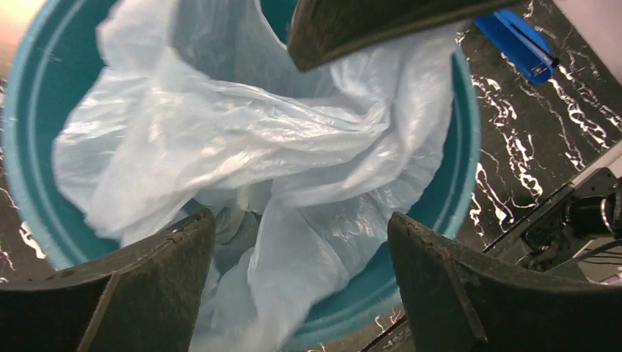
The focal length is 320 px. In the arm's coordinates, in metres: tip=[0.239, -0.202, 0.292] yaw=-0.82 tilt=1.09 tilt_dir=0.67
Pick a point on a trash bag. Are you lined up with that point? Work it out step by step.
Trash bag: at (204, 127)
Spot straight below the gripper: (271, 235)
Gap right in the picture ≈ -0.042 m
Gap up in the picture ≈ 0.033 m
Picture right, in the arm's axes = (cos(yaw), sin(yaw)) = (cos(-0.82), sin(-0.82)) = (0.682, -0.731)
Picture up, in the arm's axes = (-sin(yaw), cos(yaw)) = (0.731, 0.682)
Move = gap right × picture right + gap up × picture up = -0.042 × (0.682, -0.731) + 0.033 × (0.731, 0.682) = (-0.005, 0.053) m
Target = tip + move = (0.239, -0.202) + (-0.005, 0.053) = (0.234, -0.149) m
Distance to move = √((-0.005)² + 0.053²) = 0.053 m
Lined up (within 0.02 m)? 0.053 ≥ 0.02, so no
